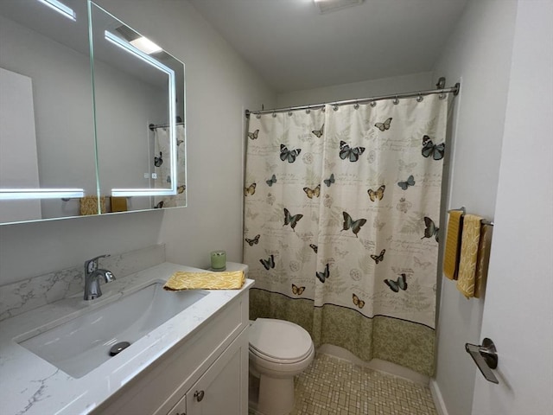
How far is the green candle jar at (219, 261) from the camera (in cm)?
150.0
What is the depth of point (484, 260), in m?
0.928
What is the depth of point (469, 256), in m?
0.964
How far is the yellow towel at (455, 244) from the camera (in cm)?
113.1
